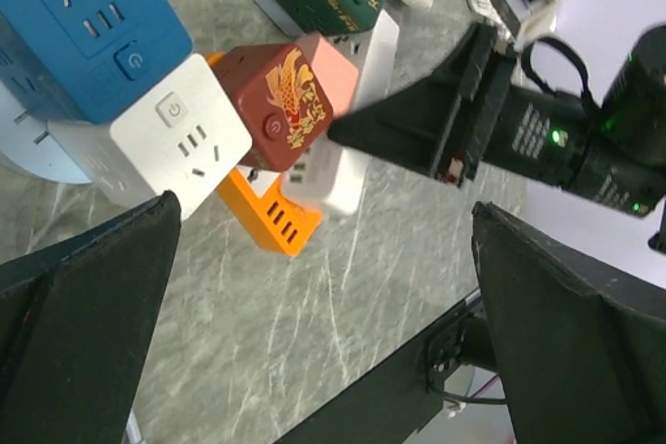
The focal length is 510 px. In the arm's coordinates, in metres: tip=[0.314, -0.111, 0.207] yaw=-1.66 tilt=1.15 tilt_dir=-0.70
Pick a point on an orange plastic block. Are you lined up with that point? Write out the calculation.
Orange plastic block: pixel (281, 227)
Where the gripper would land if it went straight down: (68, 174)
Gap right in the image: about 0.147 m
Gap up in the image: about -0.047 m
Image right, in the arm's axes = (cos(yaw), sin(yaw)) = (cos(-1.66), sin(-1.66)) = (-0.089, -0.996)
Image up, in the arm's axes = (-sin(yaw), cos(yaw)) = (0.996, -0.089)
Move = gap right * image right + gap up * image up = 0.147 * (-0.089, -0.996) + (-0.047) * (0.996, -0.089) = (-0.060, -0.142) m
Target = tip + move = (0.314, -0.111) + (-0.060, -0.142) = (0.254, -0.253) m
Length of the move = sqrt((-0.060)^2 + (-0.142)^2) = 0.154 m
Lined up (within 0.02 m)? 0.154 >= 0.02, so no
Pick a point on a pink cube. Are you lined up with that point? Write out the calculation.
Pink cube: pixel (336, 73)
Where the gripper would land if it went straight down: (68, 174)
Gap right in the image: about 0.148 m
Gap up in the image: about 0.060 m
Image right, in the arm's axes = (cos(yaw), sin(yaw)) = (cos(-1.66), sin(-1.66)) = (-0.089, -0.996)
Image up, in the arm's axes = (-sin(yaw), cos(yaw)) = (0.996, -0.089)
Move = gap right * image right + gap up * image up = 0.148 * (-0.089, -0.996) + 0.060 * (0.996, -0.089) = (0.047, -0.153) m
Target = tip + move = (0.314, -0.111) + (0.047, -0.153) = (0.361, -0.264) m
Length of the move = sqrt(0.047^2 + (-0.153)^2) = 0.160 m
Lined up (within 0.02 m)? 0.160 >= 0.02, so no
